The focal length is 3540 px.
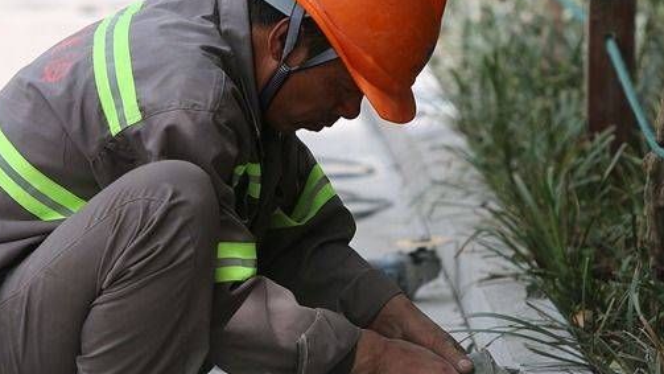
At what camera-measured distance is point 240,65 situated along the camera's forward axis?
670cm

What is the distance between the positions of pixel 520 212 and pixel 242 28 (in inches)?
91.1

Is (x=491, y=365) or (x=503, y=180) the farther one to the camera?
(x=503, y=180)

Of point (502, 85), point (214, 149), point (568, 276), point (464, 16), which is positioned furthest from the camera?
point (464, 16)

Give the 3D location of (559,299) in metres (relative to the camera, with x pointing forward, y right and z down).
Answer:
(8.20, 0.53, 0.26)

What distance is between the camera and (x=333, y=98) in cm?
685

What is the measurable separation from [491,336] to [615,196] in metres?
1.06

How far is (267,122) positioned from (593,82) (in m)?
2.62

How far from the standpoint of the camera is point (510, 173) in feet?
31.8

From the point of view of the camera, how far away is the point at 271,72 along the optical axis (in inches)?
266

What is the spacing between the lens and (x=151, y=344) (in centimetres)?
649

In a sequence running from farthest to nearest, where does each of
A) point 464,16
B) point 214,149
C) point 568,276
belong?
point 464,16 > point 568,276 > point 214,149

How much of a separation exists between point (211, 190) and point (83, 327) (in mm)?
372

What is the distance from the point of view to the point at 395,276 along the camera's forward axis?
9.03 meters

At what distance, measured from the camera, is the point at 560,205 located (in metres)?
8.61

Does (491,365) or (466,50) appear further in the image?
(466,50)

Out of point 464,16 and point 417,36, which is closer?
point 417,36

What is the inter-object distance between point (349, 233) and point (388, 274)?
5.04 feet

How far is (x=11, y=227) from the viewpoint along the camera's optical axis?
22.1 feet

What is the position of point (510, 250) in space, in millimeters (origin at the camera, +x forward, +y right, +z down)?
(9043, 455, 162)

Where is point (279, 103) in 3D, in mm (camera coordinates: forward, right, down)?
(6785, -101, -159)

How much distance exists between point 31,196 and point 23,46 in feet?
21.9

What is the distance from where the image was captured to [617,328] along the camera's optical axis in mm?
7791
